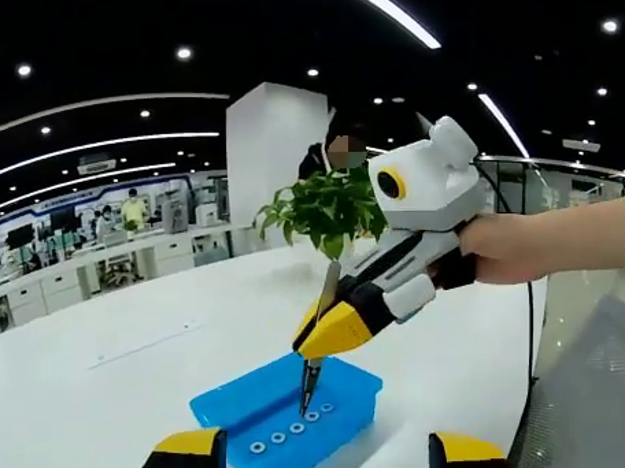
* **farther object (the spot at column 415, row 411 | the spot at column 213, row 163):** The spot at column 213, row 163
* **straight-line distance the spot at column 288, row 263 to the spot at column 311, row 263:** 9 cm
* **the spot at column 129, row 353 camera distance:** 43 cm
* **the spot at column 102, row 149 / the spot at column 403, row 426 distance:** 550 cm
